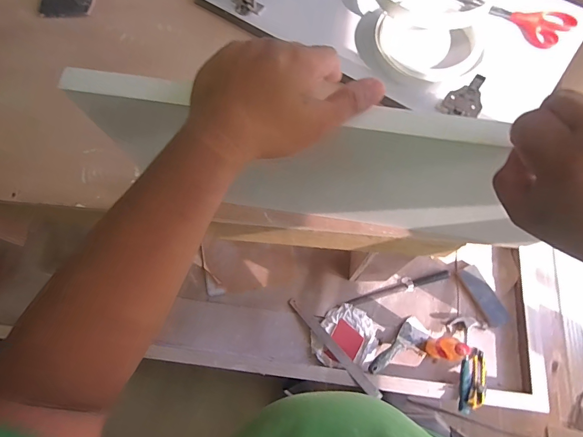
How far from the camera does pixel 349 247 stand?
58.9cm

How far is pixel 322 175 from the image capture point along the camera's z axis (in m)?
0.524

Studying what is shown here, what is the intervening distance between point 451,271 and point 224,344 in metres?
0.680

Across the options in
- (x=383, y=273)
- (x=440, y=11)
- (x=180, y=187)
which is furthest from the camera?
(x=383, y=273)

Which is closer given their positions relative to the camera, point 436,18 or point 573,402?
point 436,18

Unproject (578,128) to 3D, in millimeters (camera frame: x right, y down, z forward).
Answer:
(164, -51, 210)

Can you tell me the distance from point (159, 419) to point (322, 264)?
2.814 ft

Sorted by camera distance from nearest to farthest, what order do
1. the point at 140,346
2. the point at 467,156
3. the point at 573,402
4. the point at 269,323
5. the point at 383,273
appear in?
1. the point at 140,346
2. the point at 467,156
3. the point at 383,273
4. the point at 269,323
5. the point at 573,402

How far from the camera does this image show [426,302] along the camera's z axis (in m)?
1.001

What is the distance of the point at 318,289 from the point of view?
1.014 metres

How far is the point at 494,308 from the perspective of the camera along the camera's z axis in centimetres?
98.3

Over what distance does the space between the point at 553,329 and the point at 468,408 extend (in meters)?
0.701

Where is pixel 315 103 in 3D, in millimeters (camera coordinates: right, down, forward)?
(17, -82, 258)

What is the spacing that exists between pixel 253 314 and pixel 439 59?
76.5 cm

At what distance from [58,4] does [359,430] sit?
849 mm

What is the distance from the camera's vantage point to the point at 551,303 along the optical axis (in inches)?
52.51

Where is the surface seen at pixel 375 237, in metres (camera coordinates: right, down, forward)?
(0.127, 0.030, 0.541)

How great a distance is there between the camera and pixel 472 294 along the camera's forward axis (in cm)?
99.5

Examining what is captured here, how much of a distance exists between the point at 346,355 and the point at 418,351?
0.198 meters

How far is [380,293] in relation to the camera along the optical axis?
100.9 cm

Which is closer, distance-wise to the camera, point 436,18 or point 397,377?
point 436,18

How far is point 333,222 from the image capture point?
52.1 centimetres

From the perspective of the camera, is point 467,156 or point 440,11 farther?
point 440,11
